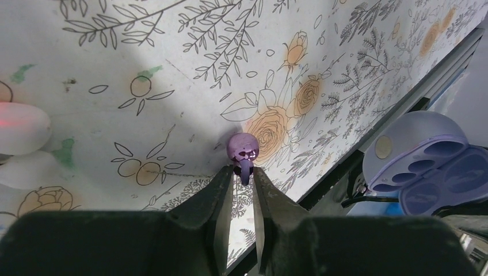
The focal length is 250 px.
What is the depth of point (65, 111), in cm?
8.2
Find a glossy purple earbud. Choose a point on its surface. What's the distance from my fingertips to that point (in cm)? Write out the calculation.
Where the fingertips would meet: pixel (241, 171), depth: about 14.9 cm
Glossy purple earbud: pixel (243, 146), depth: about 13.6 cm
Ahead = object depth - fingertip depth = 13.6 - 14.9 = -1.3 cm
Right of the fingertips: about 0.1 cm
Down from the fingertips: about -1.6 cm
Total distance = sqrt(ahead^2 + right^2 + down^2) = sqrt((-1.3)^2 + 0.1^2 + (-1.6)^2) = 2.1 cm
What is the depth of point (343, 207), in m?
0.326
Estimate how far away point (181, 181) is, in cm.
13.1
